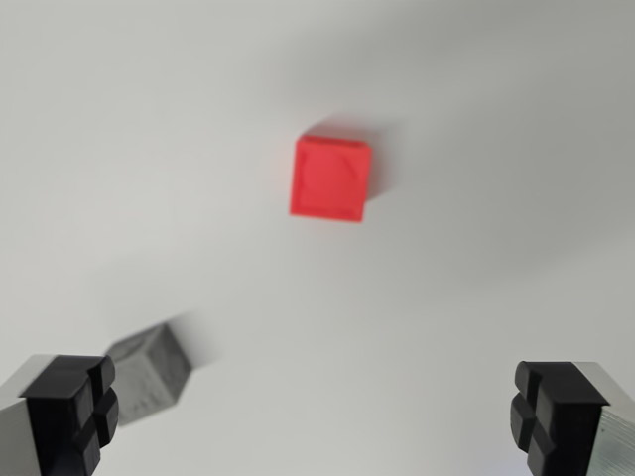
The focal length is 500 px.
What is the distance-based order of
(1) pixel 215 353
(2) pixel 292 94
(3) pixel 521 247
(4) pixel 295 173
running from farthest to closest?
(1) pixel 215 353 > (3) pixel 521 247 > (2) pixel 292 94 > (4) pixel 295 173

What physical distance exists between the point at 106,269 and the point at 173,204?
0.083 m

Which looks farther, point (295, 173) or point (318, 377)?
point (318, 377)

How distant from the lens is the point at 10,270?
1.412ft

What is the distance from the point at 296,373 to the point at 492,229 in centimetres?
21.4

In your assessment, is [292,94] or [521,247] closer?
[292,94]

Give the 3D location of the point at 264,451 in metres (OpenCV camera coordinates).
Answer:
(-0.059, 0.203, 0.483)

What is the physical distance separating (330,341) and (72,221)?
0.240m

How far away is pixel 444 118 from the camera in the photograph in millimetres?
392

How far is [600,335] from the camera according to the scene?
0.447 m

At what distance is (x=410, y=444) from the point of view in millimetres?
480

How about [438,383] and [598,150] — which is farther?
[438,383]

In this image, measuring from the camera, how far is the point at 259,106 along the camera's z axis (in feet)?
1.282

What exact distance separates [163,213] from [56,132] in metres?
0.101

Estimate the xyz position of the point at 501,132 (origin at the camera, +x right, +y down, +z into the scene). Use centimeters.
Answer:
(13.7, -8.4, 39.6)

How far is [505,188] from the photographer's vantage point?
0.409 metres

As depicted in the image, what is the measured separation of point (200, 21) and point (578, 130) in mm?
300

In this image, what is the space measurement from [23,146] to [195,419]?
279 mm

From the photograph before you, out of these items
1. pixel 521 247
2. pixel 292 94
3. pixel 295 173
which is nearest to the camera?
pixel 295 173

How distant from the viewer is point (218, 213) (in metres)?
0.415

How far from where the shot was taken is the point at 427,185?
40.8 centimetres

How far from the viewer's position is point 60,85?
38.7 centimetres

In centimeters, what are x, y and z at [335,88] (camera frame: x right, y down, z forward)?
(0.8, -11.6, 38.7)
